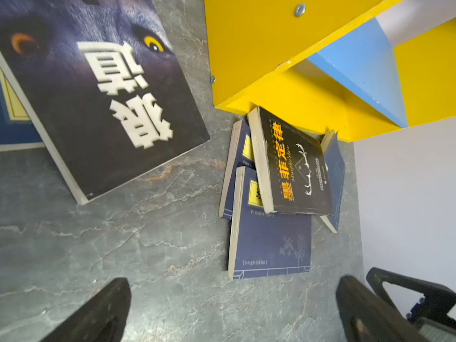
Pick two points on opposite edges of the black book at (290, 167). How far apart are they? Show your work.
Actual size ~ 14.7 cm
Edge pixels: (282, 120), (299, 213)
Apparent size = sqrt((299 - 282)**2 + (213 - 120)**2) = 95 px
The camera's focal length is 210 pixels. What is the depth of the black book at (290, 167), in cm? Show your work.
Depth = focal length * actual size / apparent size = 210 * 14.7 / 95 = 32.5 cm
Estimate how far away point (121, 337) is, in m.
0.090
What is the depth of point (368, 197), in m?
0.625
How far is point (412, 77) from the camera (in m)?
0.519
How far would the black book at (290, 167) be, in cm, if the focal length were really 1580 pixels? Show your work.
Depth = focal length * actual size / apparent size = 1580 * 14.7 / 95 = 244.5 cm
